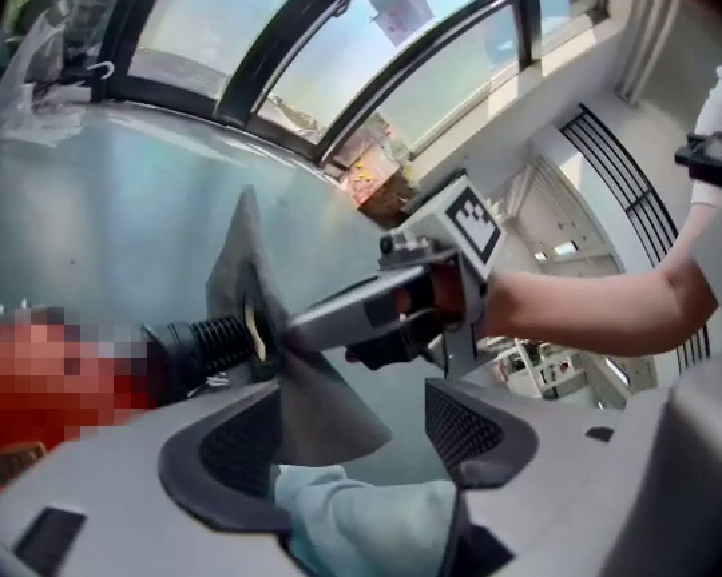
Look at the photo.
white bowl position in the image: Can't see any white bowl.
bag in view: Yes.
